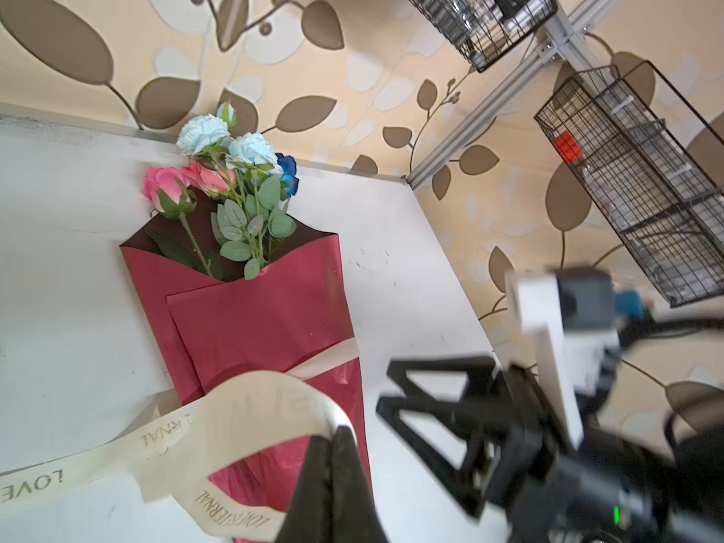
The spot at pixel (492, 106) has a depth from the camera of 73.9 cm.
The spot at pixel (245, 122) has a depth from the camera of 49.9 cm.
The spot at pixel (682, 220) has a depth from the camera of 49.5 cm.
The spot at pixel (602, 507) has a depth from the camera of 19.0 cm.
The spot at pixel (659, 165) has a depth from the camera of 52.9 cm.
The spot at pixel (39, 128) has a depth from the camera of 32.3 cm.
